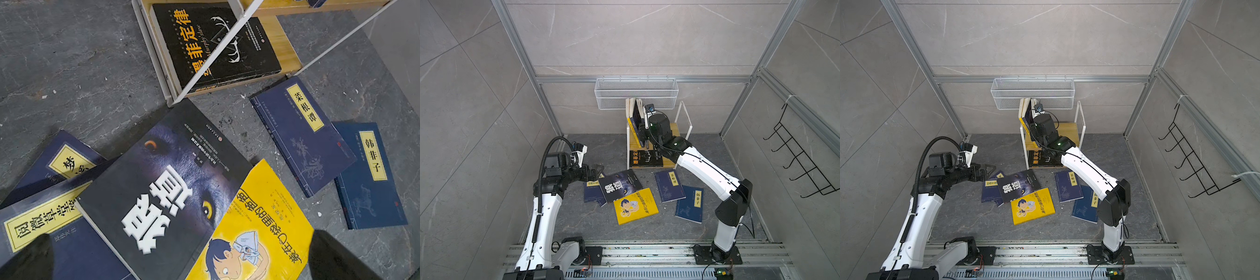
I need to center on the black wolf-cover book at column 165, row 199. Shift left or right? left
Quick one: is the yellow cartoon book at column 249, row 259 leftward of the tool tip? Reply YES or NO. NO
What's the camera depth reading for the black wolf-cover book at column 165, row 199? 12.4 inches
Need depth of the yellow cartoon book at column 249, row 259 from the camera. 13.5 inches
